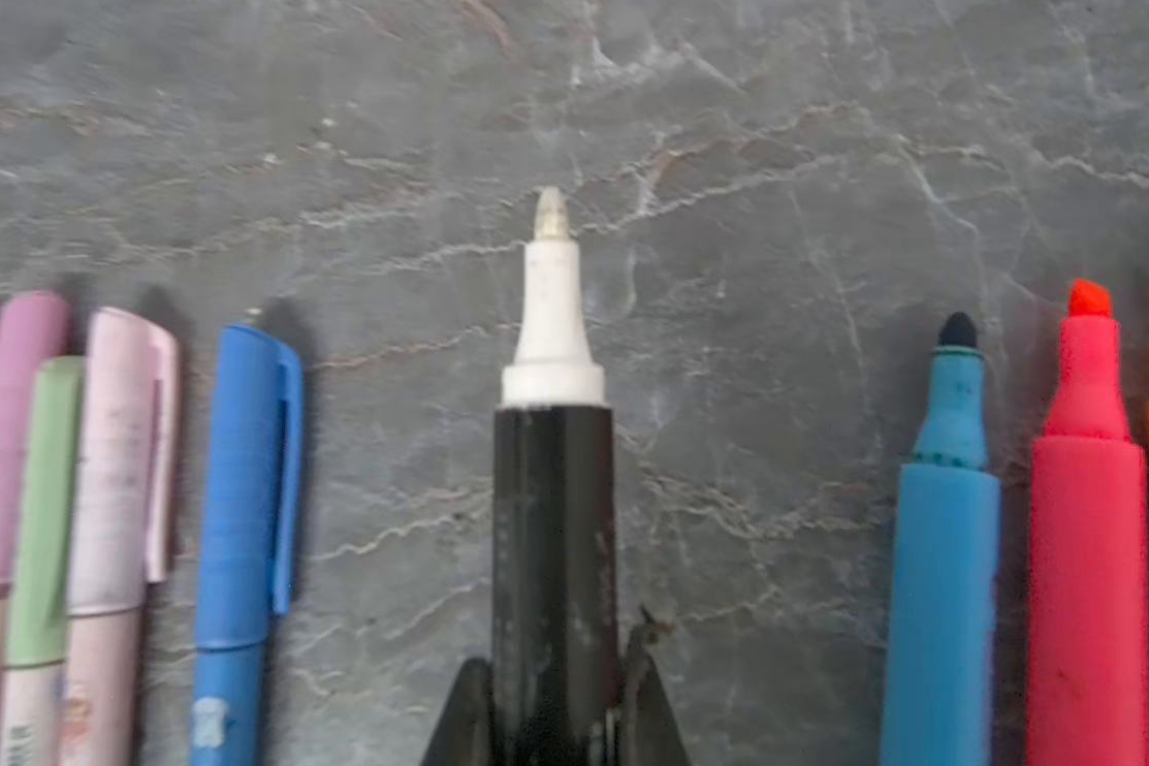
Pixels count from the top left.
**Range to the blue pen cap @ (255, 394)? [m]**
The depth is 0.144 m.

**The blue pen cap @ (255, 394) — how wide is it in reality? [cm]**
About 1.8 cm across.

